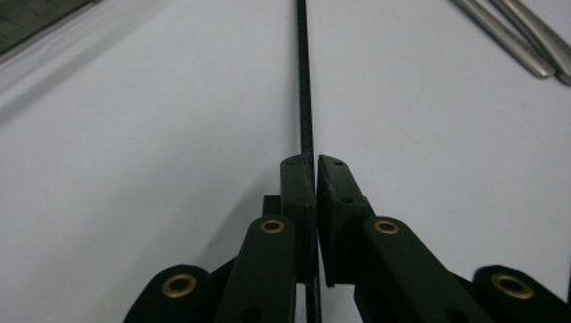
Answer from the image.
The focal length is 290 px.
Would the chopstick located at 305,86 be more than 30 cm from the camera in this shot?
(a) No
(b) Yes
a
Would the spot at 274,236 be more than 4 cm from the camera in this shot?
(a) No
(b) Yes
b
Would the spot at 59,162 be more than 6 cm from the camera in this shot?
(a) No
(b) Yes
b
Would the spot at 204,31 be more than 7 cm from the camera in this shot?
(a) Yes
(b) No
a
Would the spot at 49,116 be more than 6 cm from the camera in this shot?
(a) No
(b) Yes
b
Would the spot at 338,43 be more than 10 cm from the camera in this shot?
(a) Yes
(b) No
a
